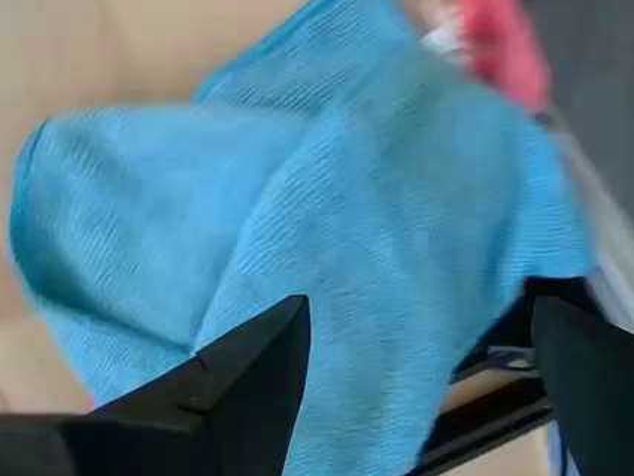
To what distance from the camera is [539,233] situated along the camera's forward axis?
0.599 feet

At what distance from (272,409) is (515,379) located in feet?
0.729

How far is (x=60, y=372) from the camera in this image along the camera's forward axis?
0.733 feet

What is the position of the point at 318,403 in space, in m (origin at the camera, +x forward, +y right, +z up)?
(0.196, 0.001, -0.067)

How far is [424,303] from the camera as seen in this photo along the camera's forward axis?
0.187 meters

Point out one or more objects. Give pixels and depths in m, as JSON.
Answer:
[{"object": "light blue towel", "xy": [308, 205], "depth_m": 0.172}]

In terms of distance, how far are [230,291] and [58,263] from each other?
63mm

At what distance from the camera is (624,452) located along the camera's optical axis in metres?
0.068

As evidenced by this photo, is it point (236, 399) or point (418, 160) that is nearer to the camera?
point (236, 399)

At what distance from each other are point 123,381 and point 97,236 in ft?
0.183

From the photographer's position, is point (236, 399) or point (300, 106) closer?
point (236, 399)

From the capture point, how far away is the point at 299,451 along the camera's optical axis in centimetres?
20.2

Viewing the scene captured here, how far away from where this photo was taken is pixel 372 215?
6.84 inches

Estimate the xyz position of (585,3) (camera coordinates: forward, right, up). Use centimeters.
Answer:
(20.9, 12.5, 11.0)

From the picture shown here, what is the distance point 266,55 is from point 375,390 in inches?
5.43

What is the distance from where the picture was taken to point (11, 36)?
181mm

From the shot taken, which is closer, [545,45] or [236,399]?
[236,399]

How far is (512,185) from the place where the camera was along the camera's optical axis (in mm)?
177
